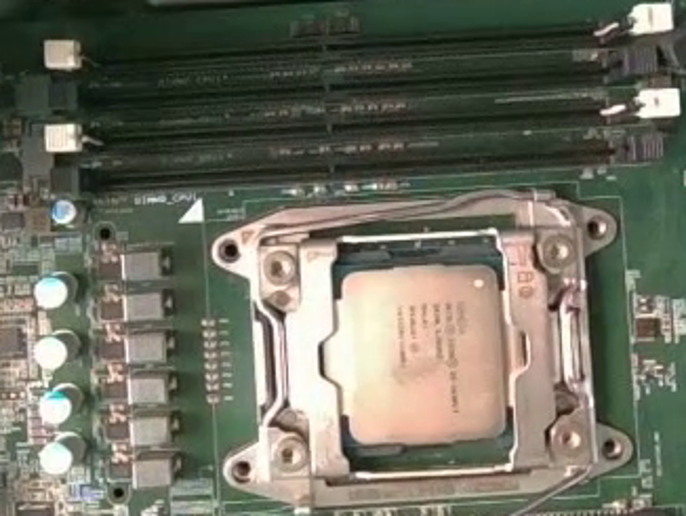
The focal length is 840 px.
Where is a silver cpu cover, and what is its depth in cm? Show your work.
Location: (436, 350)
Edges: (258, 360), (588, 338)
Size in the image = √((588 − 258)² + (360 − 338)²) = 331 px
Actual size ≈ 8.2 cm
Distance from the camera = focal length × actual size ÷ size in the image = 840 × 8.2 ÷ 331 = 20.8 cm
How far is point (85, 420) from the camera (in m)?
0.213
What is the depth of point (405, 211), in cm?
21.0
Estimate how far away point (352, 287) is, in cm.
20.6
